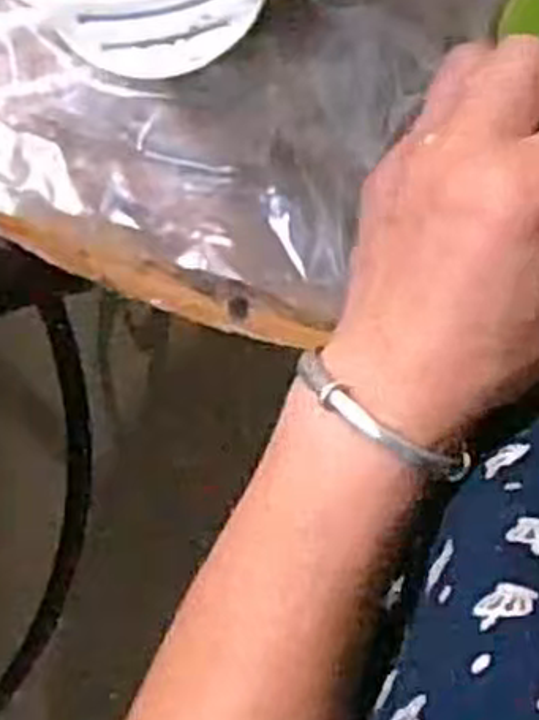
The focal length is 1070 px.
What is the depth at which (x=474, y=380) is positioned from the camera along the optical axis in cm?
31.0

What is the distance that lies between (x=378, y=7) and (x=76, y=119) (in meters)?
0.13

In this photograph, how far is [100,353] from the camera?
109.5 cm

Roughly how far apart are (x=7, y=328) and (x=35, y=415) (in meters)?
0.09

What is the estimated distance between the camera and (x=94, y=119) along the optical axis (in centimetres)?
42.7

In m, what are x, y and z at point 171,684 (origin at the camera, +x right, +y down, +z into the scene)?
(-0.028, 0.097, 0.351)

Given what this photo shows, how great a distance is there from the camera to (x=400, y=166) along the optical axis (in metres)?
0.32

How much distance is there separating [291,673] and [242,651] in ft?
0.06

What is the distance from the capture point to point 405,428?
1.037 feet

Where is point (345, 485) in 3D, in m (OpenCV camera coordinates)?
(0.023, 0.036, 0.322)

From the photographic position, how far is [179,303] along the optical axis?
0.45m

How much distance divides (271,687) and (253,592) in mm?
27

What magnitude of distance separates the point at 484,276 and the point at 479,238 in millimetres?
11

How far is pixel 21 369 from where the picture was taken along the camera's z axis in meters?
1.08

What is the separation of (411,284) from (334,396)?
4.0 cm

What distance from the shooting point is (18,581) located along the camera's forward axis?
1104 millimetres

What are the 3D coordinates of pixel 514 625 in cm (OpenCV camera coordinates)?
(5.2, 5.6, 23.2)

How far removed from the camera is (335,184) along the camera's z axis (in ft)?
1.29
